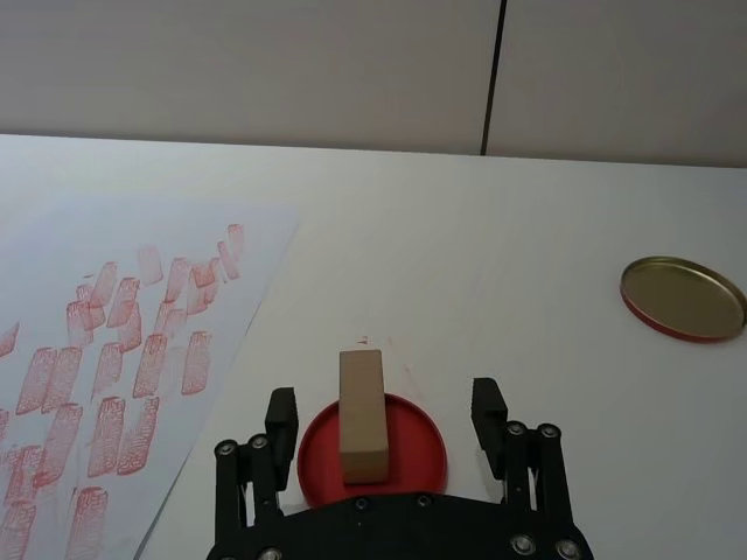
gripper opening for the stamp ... 1.7 cm
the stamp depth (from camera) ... 17.6 cm
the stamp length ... 5.4 cm
